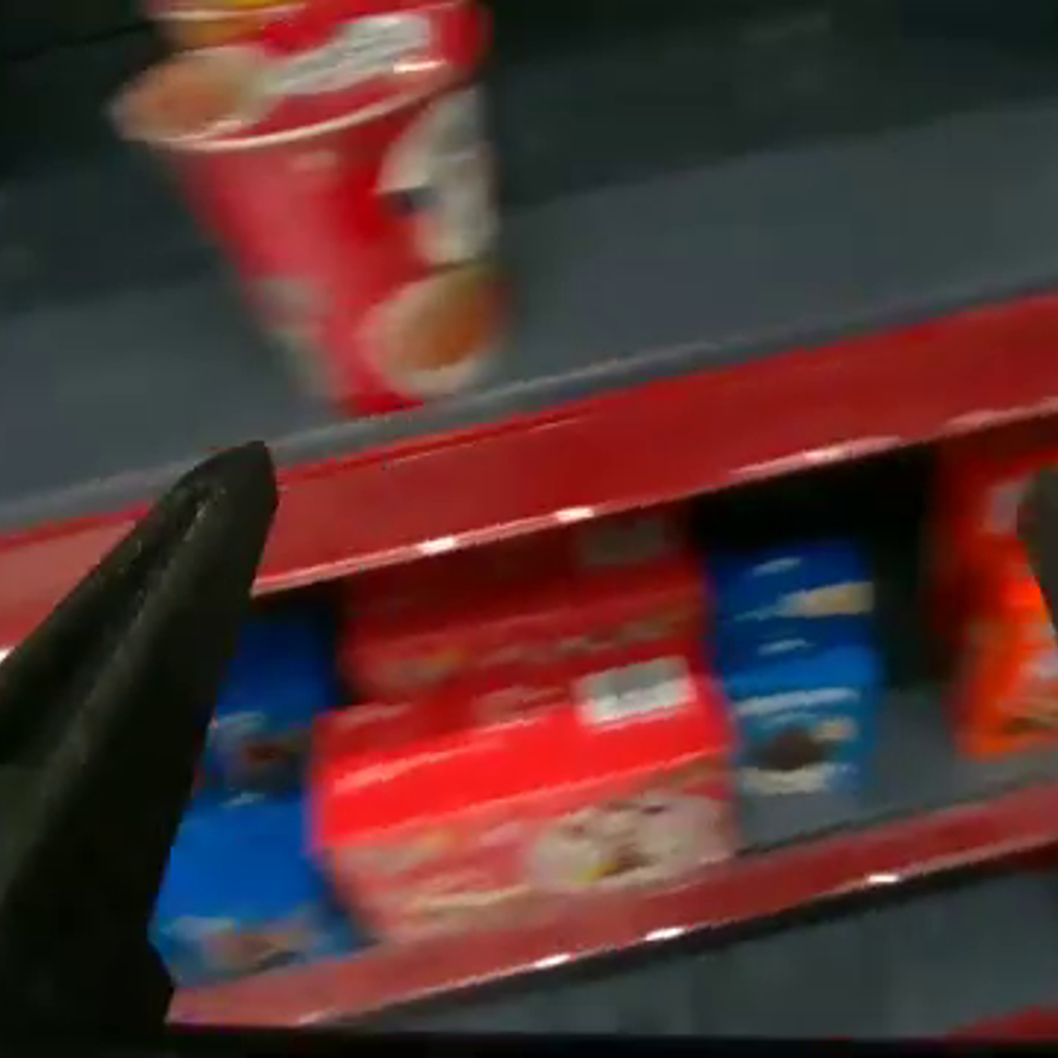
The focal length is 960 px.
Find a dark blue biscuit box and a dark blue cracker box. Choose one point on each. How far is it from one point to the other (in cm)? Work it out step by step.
Dark blue biscuit box: pixel (794, 601), depth ~ 60.1 cm
Dark blue cracker box: pixel (248, 912), depth ~ 58.4 cm
Gap in the image plane ~ 38.6 cm
Depth gap = 60.1 - 58.4 = 1.7 cm
Total distance = sqrt(gap in the image plane**2 + depth gap**2) = sqrt(38.6**2 + 1.7**2) = 38.6 cm
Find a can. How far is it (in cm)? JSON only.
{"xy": [312, 127], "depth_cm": 25.0}
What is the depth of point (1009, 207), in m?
0.360
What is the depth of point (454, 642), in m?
0.602
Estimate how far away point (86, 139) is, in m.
0.499
